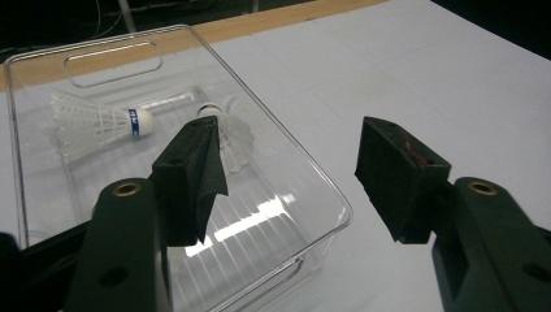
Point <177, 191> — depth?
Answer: ~0.078 meters.
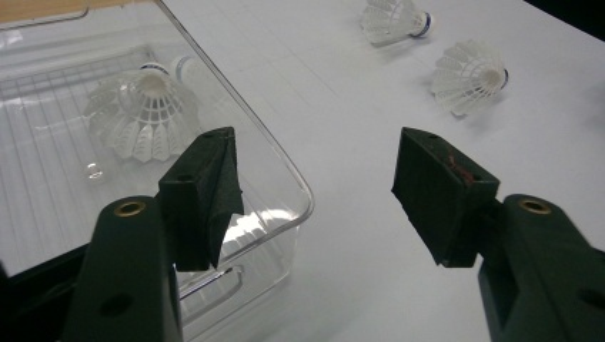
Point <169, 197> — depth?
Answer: ~0.078 meters.
